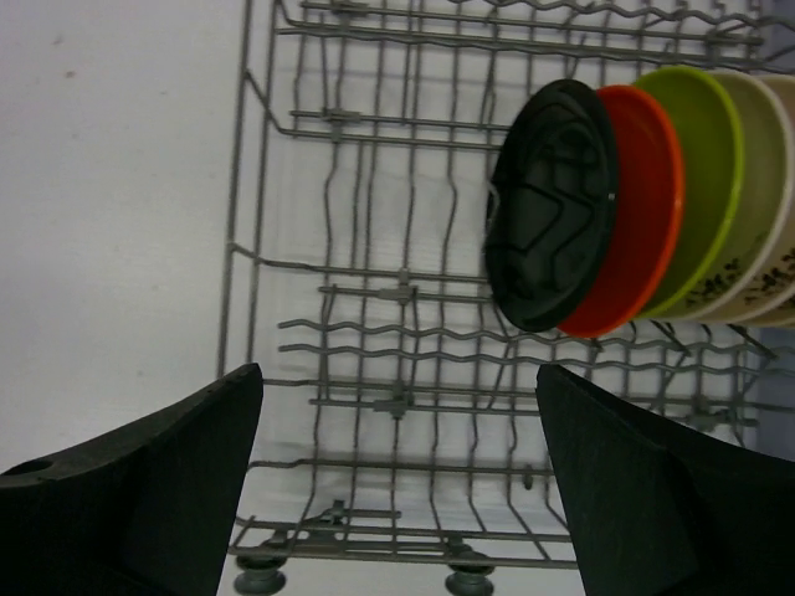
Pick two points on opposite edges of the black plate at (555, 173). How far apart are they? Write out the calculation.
Physical span ≈ 13.9 cm
Opposite edges: (540, 330), (563, 81)
Apparent span = √((563 - 540)² + (330 - 81)²) = 250 px
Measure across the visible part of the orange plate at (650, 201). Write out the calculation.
Physical span ≈ 12.2 cm
Opposite edges: (611, 329), (650, 95)
Apparent span = √((650 - 611)² + (329 - 95)²) = 237 px
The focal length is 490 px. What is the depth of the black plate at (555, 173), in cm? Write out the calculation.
Distance = focal length × physical span / apparent span = 490 × 13.9 / 250 = 27.2 cm
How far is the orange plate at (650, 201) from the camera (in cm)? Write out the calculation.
Distance = focal length × physical span / apparent span = 490 × 12.2 / 237 = 25.2 cm
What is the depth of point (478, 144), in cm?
36.7
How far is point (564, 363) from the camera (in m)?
0.365
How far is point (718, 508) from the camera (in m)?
0.064
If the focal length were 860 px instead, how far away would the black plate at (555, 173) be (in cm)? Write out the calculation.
Distance = focal length × physical span / apparent span = 860 × 13.9 / 250 = 47.8 cm
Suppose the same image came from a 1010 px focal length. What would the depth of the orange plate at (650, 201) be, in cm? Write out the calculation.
Distance = focal length × physical span / apparent span = 1010 × 12.2 / 237 = 52.0 cm
